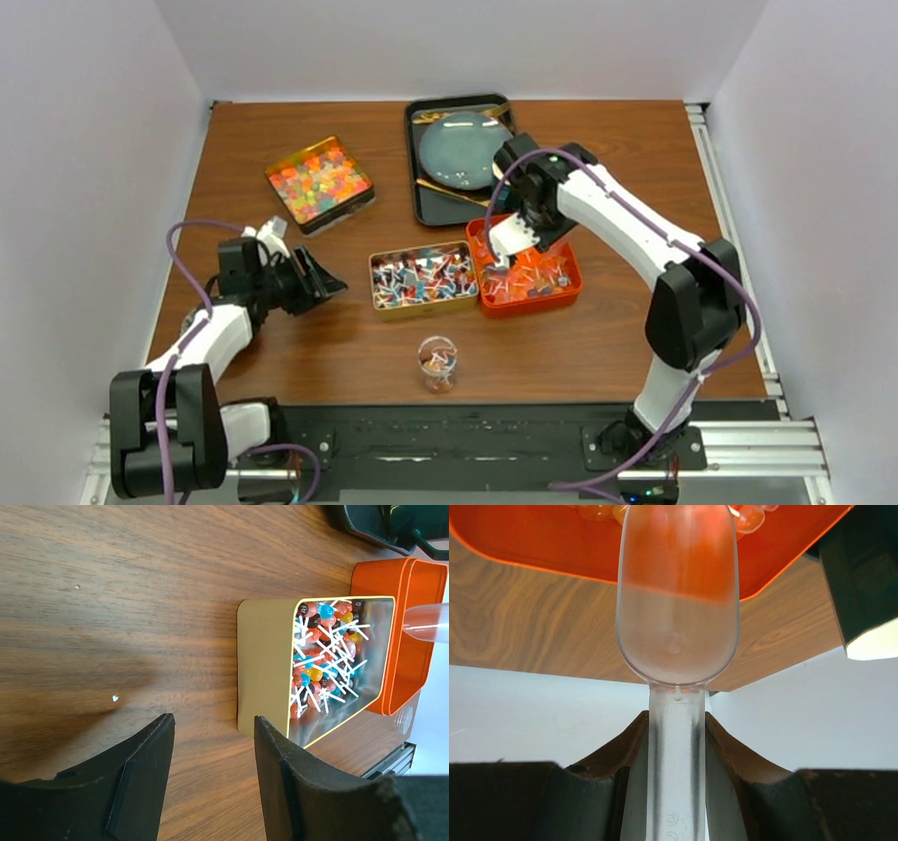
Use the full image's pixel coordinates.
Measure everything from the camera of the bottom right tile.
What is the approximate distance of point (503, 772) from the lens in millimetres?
33

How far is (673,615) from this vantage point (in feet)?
0.36

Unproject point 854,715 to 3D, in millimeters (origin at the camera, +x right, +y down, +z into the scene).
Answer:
(287, 62, 449)

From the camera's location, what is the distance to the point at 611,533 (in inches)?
7.23

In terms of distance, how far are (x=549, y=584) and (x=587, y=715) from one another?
12.86 inches

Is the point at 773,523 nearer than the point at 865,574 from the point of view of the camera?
No

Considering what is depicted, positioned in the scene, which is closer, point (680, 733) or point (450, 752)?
point (680, 733)

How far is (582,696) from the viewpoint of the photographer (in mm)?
533

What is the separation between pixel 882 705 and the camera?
418mm

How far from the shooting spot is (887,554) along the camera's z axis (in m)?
0.15

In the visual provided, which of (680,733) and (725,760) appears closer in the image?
(725,760)

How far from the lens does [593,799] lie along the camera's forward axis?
5.0 centimetres

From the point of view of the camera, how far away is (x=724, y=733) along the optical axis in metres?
0.10

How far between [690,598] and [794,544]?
0.10m

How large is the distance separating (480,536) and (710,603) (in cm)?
12.4

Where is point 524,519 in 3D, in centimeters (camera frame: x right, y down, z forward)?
(-8.9, -9.1, 15.7)

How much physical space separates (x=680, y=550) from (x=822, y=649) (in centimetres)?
45.1
